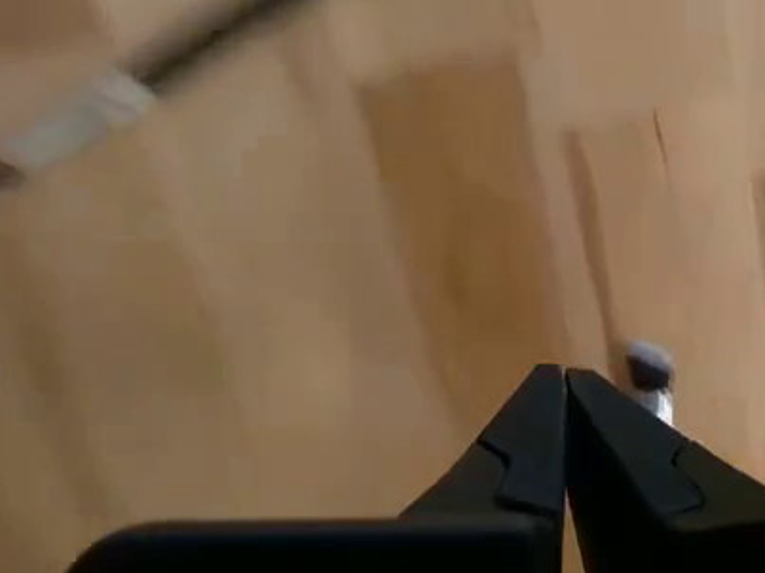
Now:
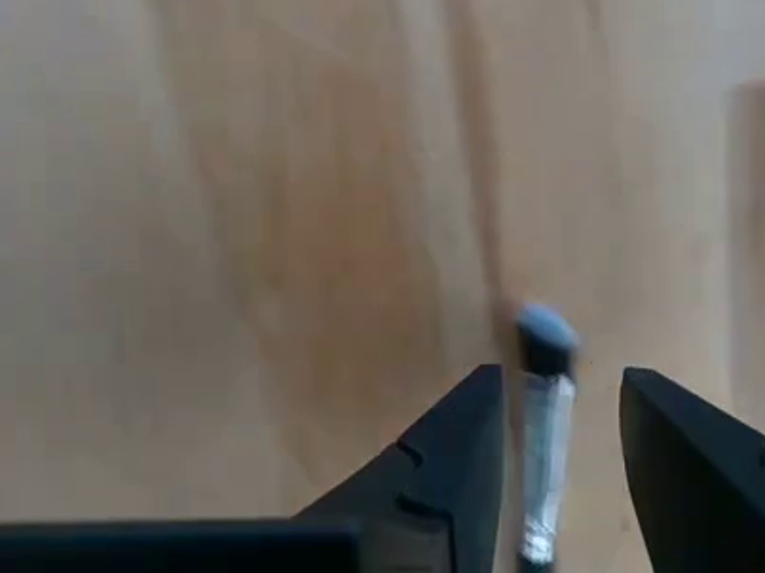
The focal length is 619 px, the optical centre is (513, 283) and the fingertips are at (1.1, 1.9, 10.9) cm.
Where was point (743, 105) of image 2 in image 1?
out of view
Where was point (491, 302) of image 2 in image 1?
[607, 341]
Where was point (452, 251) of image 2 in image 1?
[579, 308]
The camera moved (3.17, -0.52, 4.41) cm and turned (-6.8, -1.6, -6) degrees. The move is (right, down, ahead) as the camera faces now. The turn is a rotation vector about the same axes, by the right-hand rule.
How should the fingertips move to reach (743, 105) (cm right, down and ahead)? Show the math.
Same point in image 1: out of view, so can't triangulate
Depth by eye ≈ 10.9 cm
Right of the camera = (x − centre x) × depth ÷ focal length = (743 − 513) × 10.9 ÷ 619 = 4.1 cm
Down from the camera = (y − centre y) × depth ÷ focal length = (105 − 283) × 10.9 ÷ 619 = -3.1 cm
Offset = (right, down, depth) − fingertips = (4.1, -3.1, 10.9) − (1.1, 1.9, 10.9) = (3.0, -5.0, 0.0) cm
Would the fingertips close on that exact spot? no
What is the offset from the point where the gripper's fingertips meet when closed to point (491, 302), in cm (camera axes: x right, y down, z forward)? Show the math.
Same point in image 1: (607, 341)
Lens distortion: small
Corrected for the turn = (607, 341) rotated by (6.8, 1.6, 6) degrees = (621, 278)
Parallax in x = 621 − 491 = 130 px
Pixels from centre = 621 − 513 = 108 px
Depth = (focal length × move right − pixels from centre × move ahead) ÷ parallax = (619 × 3.17 − 108 × 4.41) ÷ 130 = (1962.23 − 476.28) ÷ 130 = 1485.95 ÷ 130 = 11.4 cm
Right of the camera = (x − centre x) × depth ÷ focal length = (491 − 513) × 11.4 ÷ 619 = -0.4 cm
Down from the camera = (y − centre y) × depth ÷ focal length = (302 − 283) × 11.4 ÷ 619 = 0.3 cm
Offset = (right, down, depth) − fingertips = (-0.4, 0.3, 11.4) − (1.1, 1.9, 10.9) = (-1.5, -1.6, 0.5) cm
Would the fingertips close on that exact spot? maybe
